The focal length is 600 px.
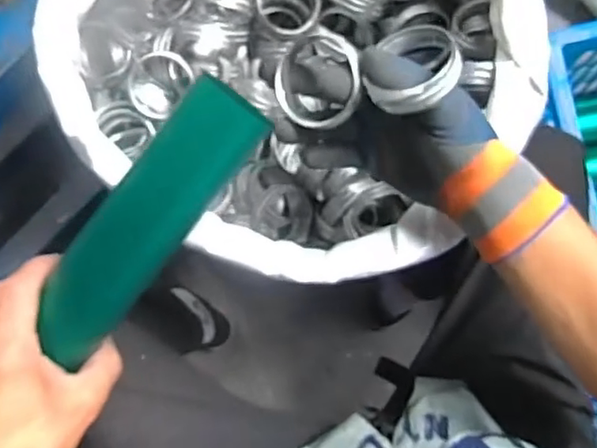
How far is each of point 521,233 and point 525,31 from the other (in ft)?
0.497

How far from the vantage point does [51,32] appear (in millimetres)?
487

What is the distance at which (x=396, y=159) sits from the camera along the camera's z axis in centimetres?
41.2

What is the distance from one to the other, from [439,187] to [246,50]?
9.78 inches

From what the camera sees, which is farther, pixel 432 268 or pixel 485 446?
pixel 432 268

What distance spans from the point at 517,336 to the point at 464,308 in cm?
5.3

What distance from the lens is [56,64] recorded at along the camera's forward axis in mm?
488

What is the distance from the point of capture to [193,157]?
1.106ft

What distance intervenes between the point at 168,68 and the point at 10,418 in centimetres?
33.1

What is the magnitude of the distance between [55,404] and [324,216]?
0.889ft

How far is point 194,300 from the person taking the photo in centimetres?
91.3

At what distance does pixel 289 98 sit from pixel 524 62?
180mm

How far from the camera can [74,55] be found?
0.506m

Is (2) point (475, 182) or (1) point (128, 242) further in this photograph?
(2) point (475, 182)

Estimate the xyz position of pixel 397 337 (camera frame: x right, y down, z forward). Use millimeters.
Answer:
(153, 177, 937)

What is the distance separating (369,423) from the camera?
0.555 m

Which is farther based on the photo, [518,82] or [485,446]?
[518,82]

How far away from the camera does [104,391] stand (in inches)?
14.46

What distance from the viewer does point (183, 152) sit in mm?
335

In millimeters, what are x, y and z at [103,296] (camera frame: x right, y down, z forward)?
(-116, 43, 356)

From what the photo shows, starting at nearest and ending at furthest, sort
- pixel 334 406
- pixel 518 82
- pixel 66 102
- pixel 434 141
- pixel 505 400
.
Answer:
1. pixel 434 141
2. pixel 518 82
3. pixel 66 102
4. pixel 505 400
5. pixel 334 406

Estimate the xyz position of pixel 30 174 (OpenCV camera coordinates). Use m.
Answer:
(-0.490, -0.091, 1.092)

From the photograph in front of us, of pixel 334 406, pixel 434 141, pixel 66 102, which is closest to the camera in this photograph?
pixel 434 141
